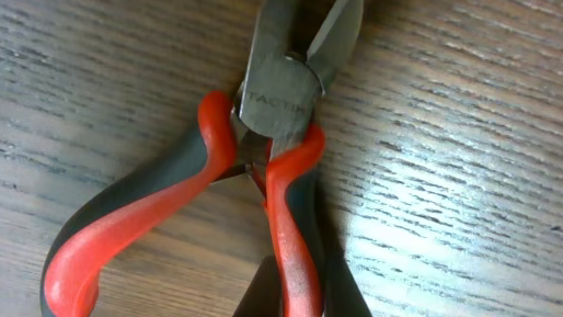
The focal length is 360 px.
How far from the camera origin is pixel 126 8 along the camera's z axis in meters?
0.065

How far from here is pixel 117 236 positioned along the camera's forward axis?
86mm

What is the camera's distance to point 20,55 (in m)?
0.073

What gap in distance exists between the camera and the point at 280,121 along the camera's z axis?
69 millimetres

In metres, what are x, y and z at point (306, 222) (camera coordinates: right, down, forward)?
(0.006, 0.014, 0.079)

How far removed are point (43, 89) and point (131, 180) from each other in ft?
0.086

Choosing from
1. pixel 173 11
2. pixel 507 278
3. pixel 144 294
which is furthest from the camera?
pixel 144 294

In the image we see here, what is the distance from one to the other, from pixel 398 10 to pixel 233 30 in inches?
1.15

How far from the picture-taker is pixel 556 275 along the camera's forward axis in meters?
0.089

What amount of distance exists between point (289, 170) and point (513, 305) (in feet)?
0.257

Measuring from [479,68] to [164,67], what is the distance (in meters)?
0.060

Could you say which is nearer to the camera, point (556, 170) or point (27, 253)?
point (556, 170)

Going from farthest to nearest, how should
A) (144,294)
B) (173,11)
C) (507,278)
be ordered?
1. (144,294)
2. (507,278)
3. (173,11)

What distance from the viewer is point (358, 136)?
74mm

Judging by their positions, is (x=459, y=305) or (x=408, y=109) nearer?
(x=408, y=109)

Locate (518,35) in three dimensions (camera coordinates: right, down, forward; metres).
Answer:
(0.041, -0.021, 0.058)

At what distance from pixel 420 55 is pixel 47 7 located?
6.9cm

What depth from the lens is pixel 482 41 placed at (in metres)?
0.060

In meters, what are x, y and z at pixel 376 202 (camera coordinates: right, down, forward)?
(0.022, 0.010, 0.083)

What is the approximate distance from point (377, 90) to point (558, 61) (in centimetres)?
3.2

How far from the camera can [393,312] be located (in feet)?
0.346

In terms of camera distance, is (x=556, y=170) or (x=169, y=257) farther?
(x=169, y=257)

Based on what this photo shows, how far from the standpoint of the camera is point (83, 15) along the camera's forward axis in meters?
0.067
